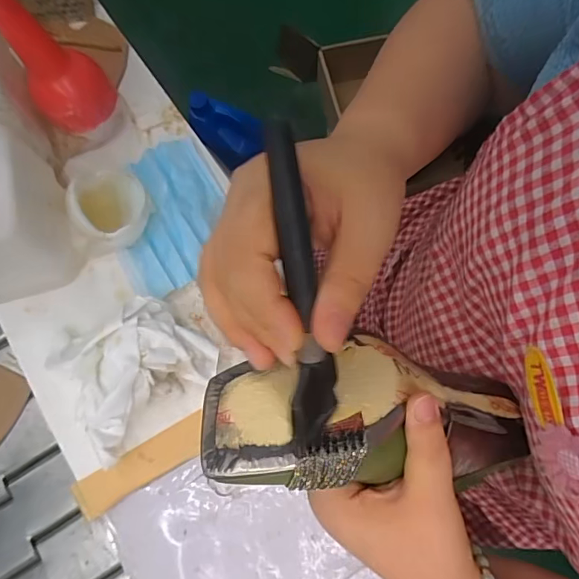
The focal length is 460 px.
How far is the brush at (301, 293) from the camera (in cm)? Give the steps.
Edges: (286, 121), (318, 446)
Real span across the view ≈ 13.9 cm
Span in pixels = √((318 − 286)² + (446 − 121)²) = 327 px
Depth = focal length × real span ÷ span in pixels = 460 × 13.9 ÷ 327 = 19.6 cm
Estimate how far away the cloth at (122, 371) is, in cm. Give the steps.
Edges: (95, 454), (218, 348)
Real span across the view ≈ 13.9 cm
Span in pixels = √((218 − 95)² + (454 − 348)²) = 162 px
Depth = focal length × real span ÷ span in pixels = 460 × 13.9 ÷ 162 = 39.5 cm
